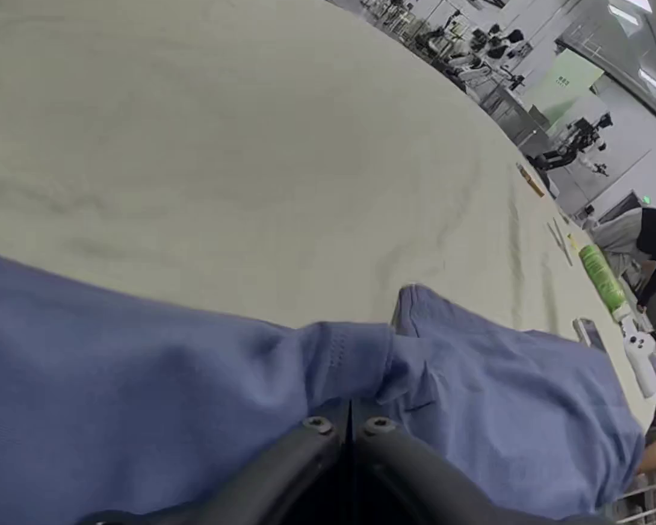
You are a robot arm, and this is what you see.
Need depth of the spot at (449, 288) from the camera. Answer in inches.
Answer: about 9.3 in
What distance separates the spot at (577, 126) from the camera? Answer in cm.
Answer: about 337.5 cm
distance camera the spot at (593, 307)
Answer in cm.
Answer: about 46.1 cm
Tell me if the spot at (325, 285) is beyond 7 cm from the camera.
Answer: yes
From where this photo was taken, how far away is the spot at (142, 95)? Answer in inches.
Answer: about 6.8 in
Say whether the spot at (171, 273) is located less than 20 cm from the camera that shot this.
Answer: yes
